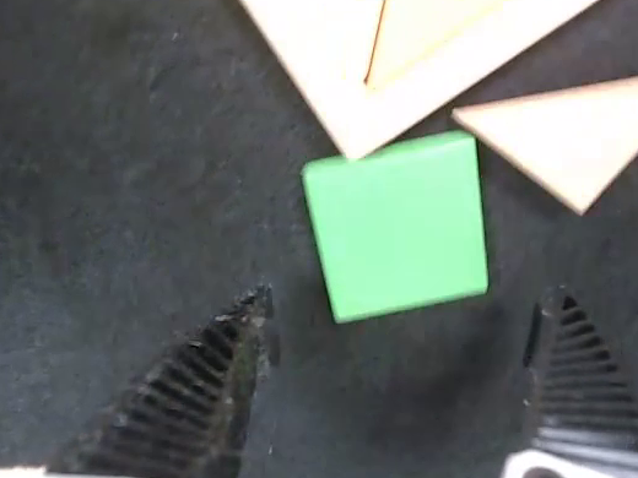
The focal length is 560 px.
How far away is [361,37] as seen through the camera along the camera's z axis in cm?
11.5

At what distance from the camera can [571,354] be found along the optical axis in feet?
0.35

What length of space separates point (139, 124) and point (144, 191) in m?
0.02

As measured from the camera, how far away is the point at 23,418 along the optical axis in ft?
0.51

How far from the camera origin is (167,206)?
13.2 cm

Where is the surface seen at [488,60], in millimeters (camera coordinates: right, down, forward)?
(36, -37, 117)

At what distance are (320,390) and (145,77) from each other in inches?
3.64

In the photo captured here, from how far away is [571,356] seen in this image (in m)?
0.11

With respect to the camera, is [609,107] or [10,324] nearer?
[609,107]

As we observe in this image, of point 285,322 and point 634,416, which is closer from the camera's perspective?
point 634,416

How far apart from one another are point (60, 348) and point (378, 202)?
0.09 m

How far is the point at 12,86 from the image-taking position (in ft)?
0.39

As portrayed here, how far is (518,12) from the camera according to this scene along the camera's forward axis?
0.374 feet

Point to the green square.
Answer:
(399, 224)

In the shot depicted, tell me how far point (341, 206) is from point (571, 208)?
0.06m

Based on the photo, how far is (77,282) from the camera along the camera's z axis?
0.14m

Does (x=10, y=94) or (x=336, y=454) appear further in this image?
(x=336, y=454)

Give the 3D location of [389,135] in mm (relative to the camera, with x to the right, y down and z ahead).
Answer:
(15, -23, 120)
